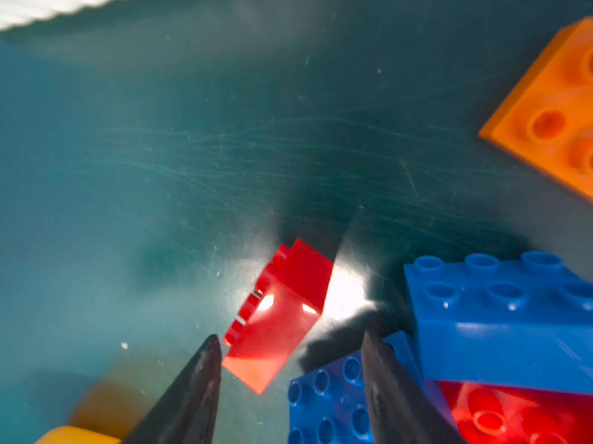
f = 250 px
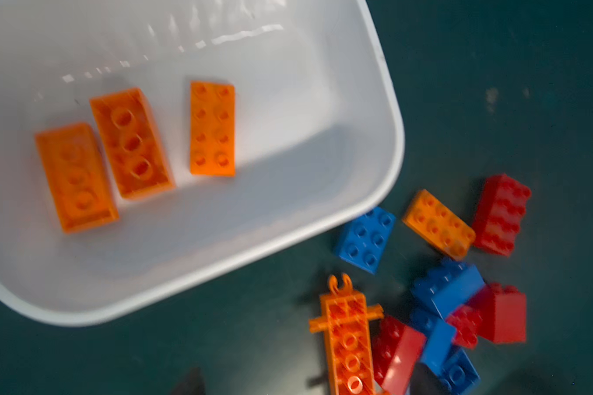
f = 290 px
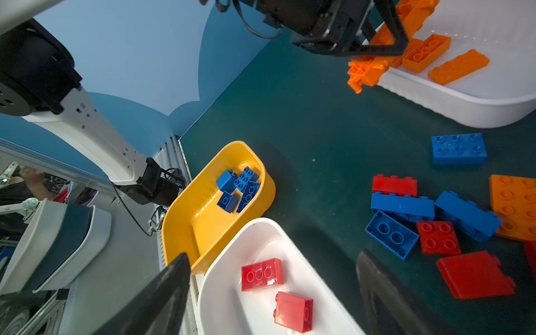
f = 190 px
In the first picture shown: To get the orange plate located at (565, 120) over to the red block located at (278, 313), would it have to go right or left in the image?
left
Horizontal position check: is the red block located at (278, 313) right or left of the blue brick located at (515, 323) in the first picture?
left
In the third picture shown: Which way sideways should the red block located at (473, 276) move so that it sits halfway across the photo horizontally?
left
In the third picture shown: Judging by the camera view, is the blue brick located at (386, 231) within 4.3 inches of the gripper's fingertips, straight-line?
no
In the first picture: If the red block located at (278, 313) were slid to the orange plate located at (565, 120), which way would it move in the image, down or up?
up
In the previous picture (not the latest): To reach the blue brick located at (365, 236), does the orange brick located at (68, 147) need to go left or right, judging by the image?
right
